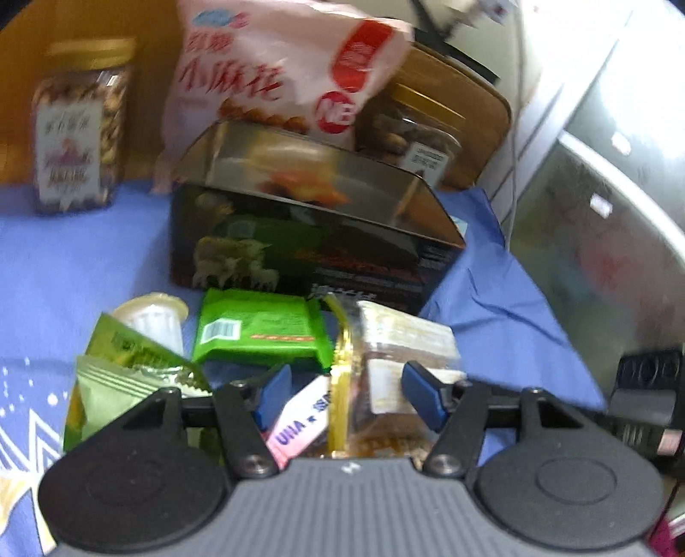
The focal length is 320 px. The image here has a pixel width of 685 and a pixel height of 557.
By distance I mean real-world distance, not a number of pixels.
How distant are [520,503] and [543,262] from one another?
55.5 centimetres

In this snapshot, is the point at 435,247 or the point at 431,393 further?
the point at 435,247

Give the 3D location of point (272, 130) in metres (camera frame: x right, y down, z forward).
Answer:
(-0.070, -0.147, 0.253)

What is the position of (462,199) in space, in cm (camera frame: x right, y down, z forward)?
(19.7, -16.7, 52.0)

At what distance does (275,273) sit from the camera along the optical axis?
0.683 feet

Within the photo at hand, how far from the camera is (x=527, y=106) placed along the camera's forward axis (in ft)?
1.477

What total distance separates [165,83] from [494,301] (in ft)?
1.426

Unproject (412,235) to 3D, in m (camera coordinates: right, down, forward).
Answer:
(0.040, -0.038, 0.203)

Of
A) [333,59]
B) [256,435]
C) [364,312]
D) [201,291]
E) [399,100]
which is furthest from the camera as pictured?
[399,100]

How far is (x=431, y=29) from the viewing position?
297 millimetres

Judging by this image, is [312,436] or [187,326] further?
[187,326]

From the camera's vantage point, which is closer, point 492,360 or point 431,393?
point 431,393

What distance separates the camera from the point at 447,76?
347mm

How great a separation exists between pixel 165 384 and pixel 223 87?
0.806 ft

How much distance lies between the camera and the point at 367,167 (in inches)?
11.40

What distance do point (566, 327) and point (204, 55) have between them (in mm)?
627

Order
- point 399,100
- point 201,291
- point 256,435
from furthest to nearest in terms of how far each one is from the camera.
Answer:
point 399,100, point 201,291, point 256,435

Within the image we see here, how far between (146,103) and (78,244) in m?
0.167

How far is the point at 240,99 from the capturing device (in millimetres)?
230

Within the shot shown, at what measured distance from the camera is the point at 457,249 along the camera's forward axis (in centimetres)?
21.7

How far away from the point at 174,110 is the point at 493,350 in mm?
382

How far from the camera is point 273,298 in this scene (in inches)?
7.95

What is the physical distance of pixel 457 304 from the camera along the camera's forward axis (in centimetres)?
29.6
